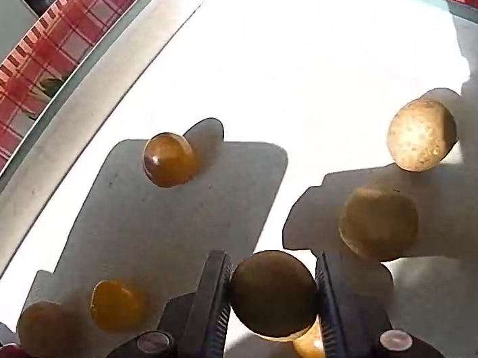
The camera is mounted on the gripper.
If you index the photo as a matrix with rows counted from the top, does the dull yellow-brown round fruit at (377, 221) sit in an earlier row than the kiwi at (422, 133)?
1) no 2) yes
1)
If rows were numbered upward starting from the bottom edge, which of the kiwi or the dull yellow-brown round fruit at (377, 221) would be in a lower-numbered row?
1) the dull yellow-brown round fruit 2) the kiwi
1)
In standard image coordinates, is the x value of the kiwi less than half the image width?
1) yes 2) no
2)
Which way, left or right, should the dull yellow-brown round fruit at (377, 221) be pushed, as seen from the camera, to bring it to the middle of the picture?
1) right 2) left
2)
